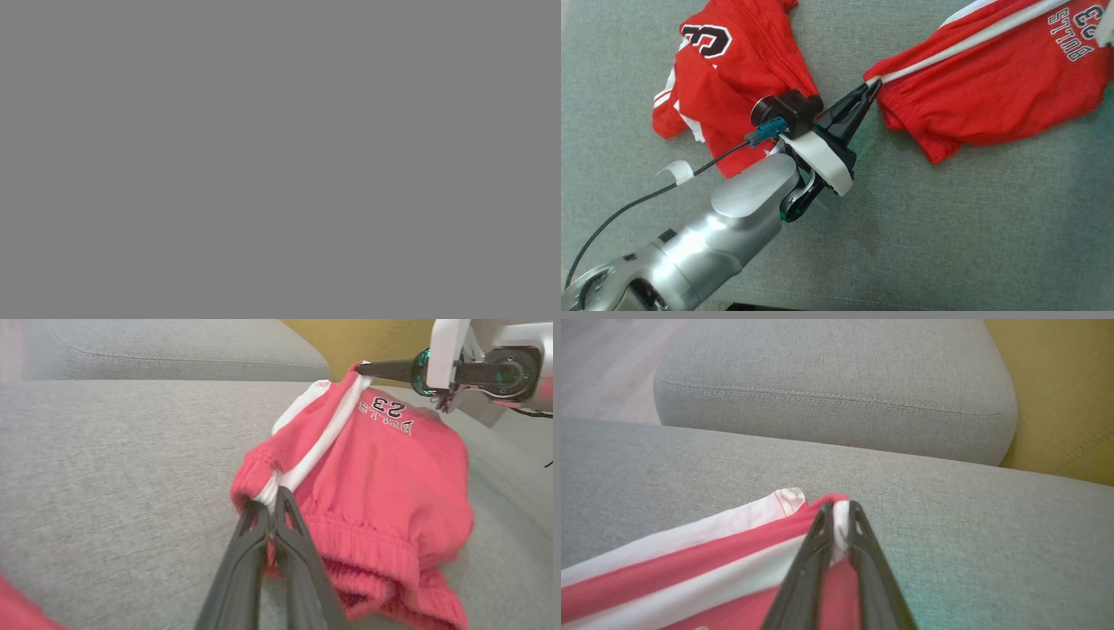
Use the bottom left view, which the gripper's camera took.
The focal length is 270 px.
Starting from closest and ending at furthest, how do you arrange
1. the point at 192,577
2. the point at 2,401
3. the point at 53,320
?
the point at 192,577 → the point at 2,401 → the point at 53,320

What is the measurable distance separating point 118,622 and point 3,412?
0.167 m

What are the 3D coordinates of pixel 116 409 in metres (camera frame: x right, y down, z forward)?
(-0.121, -0.049, 0.203)

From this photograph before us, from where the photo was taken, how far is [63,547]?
0.384 feet

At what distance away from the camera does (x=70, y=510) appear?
132 millimetres

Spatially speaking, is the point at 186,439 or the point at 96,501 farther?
the point at 186,439

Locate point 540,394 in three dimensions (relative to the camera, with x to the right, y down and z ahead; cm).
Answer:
(19.5, -5.9, 19.6)

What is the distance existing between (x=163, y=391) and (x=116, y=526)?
0.152 meters

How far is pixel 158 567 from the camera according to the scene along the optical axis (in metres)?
0.124

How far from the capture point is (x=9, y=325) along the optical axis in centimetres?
93.3

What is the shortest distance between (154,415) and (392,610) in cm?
20.5

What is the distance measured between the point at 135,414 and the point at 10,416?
76 mm

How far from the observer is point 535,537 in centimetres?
26.5

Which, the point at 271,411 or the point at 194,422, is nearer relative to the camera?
the point at 194,422

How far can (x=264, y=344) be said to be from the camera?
534mm

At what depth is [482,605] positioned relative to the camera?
0.564 feet

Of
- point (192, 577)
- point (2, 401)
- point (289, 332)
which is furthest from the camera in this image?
point (289, 332)

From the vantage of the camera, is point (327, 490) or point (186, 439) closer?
point (327, 490)

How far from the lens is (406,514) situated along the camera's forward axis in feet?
0.499

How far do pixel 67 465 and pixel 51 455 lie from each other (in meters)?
0.012

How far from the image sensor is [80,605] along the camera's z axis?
0.339 ft

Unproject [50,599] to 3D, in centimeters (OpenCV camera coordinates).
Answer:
(-8.9, 4.9, 10.2)

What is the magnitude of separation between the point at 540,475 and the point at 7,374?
1276 millimetres
